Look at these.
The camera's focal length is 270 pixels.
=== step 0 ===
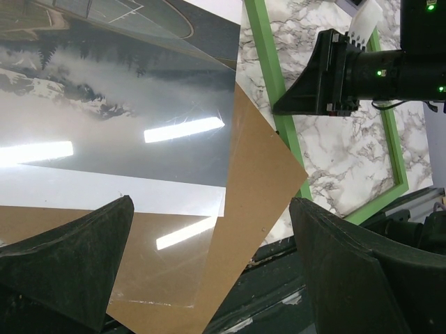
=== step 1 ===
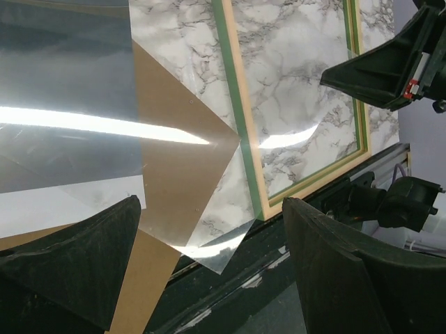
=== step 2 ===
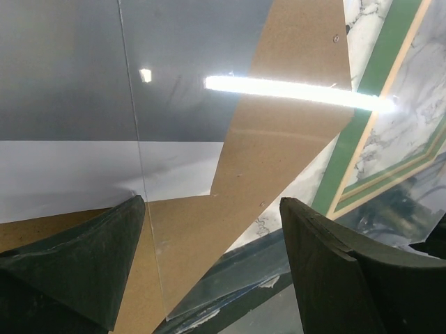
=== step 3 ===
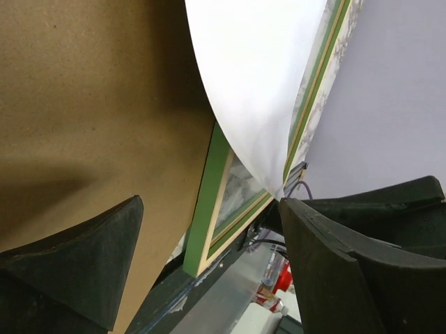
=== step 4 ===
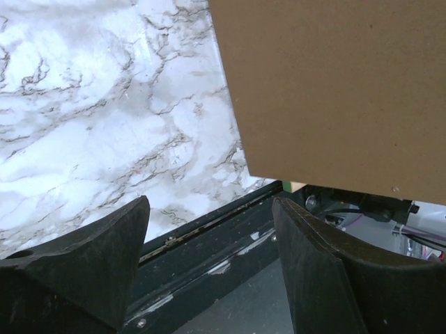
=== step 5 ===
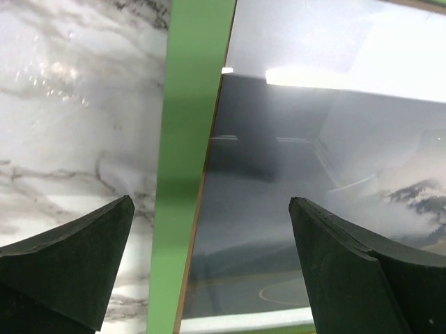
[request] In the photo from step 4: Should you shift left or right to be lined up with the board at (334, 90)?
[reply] right
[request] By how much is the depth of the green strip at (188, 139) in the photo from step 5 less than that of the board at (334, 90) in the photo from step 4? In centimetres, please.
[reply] 12.7 centimeters
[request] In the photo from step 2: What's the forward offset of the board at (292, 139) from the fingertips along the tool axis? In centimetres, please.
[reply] 7.0 centimeters
